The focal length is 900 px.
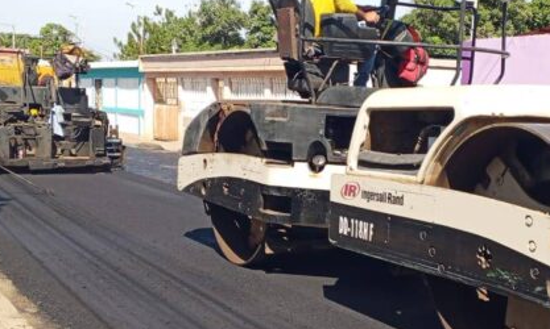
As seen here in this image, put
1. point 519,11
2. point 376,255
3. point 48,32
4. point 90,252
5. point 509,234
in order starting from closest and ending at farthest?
point 509,234 < point 376,255 < point 90,252 < point 519,11 < point 48,32

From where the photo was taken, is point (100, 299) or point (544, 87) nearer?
point (544, 87)

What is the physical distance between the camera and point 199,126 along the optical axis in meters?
7.94

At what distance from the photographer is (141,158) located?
70.0 ft

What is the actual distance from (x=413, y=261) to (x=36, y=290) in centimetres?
328

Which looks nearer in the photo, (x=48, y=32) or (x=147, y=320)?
(x=147, y=320)

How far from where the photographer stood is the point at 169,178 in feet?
52.8

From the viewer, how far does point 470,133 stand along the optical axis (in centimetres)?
456

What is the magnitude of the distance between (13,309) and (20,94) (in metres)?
11.4

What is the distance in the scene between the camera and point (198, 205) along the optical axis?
462 inches

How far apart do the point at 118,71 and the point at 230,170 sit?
30653 mm

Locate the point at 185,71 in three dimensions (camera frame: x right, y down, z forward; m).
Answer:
(-2.91, -3.03, 29.79)

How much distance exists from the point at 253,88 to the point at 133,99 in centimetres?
1041

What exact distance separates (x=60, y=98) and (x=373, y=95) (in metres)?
12.2

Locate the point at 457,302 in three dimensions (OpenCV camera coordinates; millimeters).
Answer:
(1047, 794, 5119)

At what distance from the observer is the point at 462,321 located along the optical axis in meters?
5.07

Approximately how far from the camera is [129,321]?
234 inches

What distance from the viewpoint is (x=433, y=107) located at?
4836 mm

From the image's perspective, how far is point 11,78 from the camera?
61.4 feet

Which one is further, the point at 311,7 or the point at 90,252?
the point at 90,252

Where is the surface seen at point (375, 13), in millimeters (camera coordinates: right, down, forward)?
(752, -1133, 6734)

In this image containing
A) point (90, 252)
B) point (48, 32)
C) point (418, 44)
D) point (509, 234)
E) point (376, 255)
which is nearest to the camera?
point (509, 234)

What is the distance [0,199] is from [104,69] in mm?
26844
